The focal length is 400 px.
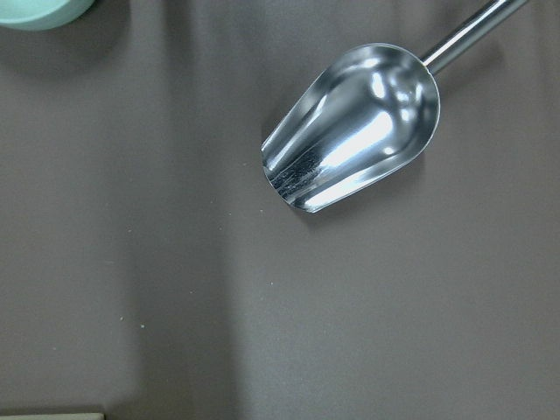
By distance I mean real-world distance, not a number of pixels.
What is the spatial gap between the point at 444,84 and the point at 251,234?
0.21 meters

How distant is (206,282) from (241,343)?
0.06 meters

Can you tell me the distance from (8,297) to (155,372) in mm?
143

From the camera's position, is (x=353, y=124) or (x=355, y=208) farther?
(x=355, y=208)

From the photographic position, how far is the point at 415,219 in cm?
34.7

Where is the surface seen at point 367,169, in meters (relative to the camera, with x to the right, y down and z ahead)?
(0.069, -0.032, 0.326)

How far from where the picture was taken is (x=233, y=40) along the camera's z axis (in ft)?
1.15

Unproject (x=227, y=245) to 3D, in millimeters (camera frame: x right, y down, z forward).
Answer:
(-46, 32, 348)

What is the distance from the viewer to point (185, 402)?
34.8 centimetres

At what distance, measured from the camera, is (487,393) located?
0.35 m

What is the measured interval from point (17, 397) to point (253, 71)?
34.9 cm

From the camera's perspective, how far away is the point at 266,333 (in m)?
0.35

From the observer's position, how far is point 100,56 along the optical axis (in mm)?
350

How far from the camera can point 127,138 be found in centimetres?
34.9

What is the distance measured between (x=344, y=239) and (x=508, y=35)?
0.742 feet

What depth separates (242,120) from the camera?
13.73 inches

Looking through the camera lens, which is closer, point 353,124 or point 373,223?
point 353,124

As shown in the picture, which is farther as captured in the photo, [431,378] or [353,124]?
[431,378]

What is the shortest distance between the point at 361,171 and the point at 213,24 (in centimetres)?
18.0

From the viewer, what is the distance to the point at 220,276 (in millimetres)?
348

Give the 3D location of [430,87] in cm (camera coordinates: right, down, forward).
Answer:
(11.2, -9.1, 30.1)
